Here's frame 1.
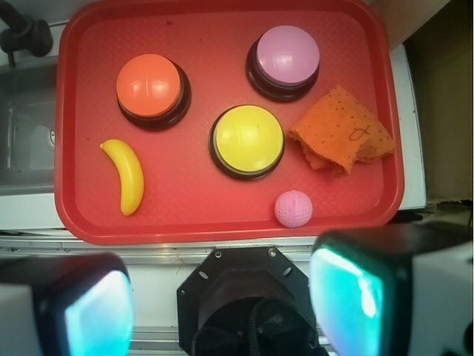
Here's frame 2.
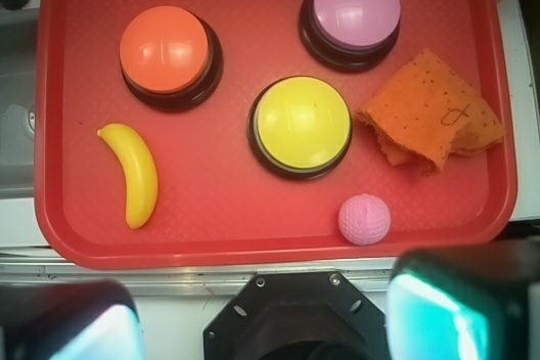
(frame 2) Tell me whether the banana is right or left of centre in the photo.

left

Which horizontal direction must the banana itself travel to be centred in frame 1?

right

